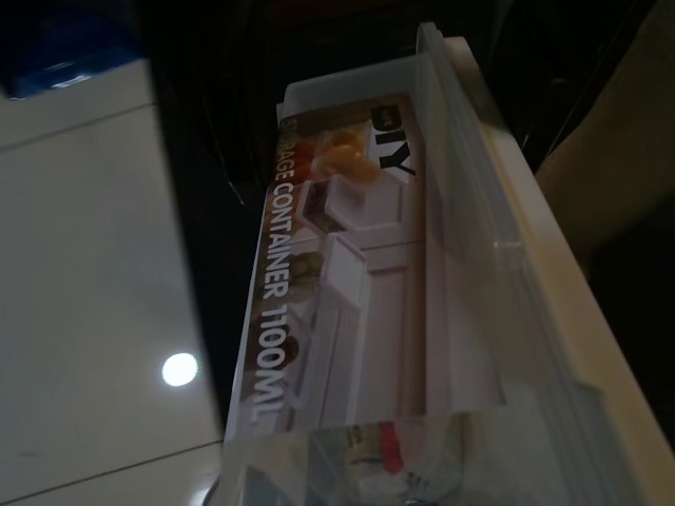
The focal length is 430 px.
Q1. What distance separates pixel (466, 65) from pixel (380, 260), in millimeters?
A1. approximately 48 mm

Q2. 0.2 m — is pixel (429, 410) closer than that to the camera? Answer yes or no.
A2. yes

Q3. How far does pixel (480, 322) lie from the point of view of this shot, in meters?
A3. approximately 0.081 m

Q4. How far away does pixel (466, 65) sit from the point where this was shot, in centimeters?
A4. approximately 9.5 cm

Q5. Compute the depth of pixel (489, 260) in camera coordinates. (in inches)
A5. approximately 3.1 in

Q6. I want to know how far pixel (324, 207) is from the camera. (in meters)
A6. approximately 0.097 m

